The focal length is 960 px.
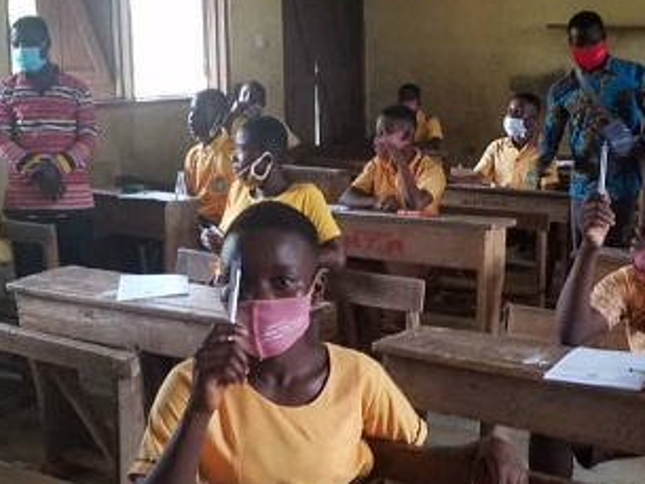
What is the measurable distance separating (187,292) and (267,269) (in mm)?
1722

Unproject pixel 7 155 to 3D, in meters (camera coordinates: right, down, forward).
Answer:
(-1.55, -0.43, 4.76)

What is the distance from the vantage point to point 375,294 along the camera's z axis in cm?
323

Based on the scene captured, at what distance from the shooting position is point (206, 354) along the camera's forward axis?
138 centimetres

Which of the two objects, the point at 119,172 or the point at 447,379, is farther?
the point at 119,172

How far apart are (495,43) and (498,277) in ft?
17.3

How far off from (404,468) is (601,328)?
108 cm

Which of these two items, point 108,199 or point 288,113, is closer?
point 108,199

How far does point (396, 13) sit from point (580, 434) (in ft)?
25.8

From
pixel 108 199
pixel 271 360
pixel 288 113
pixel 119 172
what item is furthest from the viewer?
pixel 288 113

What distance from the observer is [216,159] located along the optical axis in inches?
212

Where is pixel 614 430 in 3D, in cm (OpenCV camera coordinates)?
(66, 43, 216)

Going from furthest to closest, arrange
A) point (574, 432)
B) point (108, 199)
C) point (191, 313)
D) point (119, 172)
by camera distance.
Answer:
point (119, 172) > point (108, 199) > point (191, 313) > point (574, 432)

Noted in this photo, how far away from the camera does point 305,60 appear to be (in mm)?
8951

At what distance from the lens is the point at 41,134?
15.8ft

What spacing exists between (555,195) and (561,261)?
0.49 m

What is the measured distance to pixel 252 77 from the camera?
8064mm

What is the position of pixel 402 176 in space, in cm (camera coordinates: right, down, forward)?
(40, -33, 479)

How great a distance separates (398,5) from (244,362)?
28.3 ft

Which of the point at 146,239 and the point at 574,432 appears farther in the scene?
the point at 146,239

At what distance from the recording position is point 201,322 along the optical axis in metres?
2.94

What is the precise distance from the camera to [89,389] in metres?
4.44

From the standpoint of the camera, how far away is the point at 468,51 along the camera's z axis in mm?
9254
